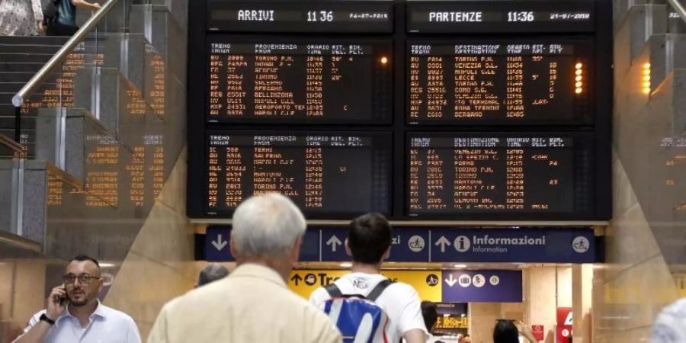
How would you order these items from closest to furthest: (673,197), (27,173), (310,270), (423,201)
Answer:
1. (27,173)
2. (673,197)
3. (423,201)
4. (310,270)

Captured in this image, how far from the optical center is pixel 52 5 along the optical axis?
462 inches

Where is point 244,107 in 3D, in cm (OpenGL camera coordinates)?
(-90, 59, -1130)

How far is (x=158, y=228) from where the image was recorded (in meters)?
10.8

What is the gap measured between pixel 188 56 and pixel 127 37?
4.86ft

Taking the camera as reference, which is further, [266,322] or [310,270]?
[310,270]

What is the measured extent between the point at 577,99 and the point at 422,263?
102 inches

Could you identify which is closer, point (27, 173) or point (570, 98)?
point (27, 173)

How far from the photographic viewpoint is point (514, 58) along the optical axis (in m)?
11.3

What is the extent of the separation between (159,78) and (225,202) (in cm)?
129

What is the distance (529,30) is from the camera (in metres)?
11.4

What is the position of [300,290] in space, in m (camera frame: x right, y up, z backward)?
(-0.47, -1.33, -13.83)

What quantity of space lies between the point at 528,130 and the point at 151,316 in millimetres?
3757

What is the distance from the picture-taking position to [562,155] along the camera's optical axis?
1127 centimetres

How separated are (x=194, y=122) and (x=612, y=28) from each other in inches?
157

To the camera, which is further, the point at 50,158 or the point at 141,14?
the point at 141,14

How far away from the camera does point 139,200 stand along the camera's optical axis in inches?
397

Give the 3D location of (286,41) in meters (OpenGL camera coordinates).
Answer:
(-0.52, 1.19, -11.37)

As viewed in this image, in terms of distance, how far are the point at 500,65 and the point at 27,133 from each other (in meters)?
4.75

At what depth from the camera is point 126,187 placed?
9.65 metres

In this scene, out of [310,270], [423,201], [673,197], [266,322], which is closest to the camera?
[266,322]

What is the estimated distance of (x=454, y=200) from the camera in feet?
36.6

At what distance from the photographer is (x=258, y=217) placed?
122 inches
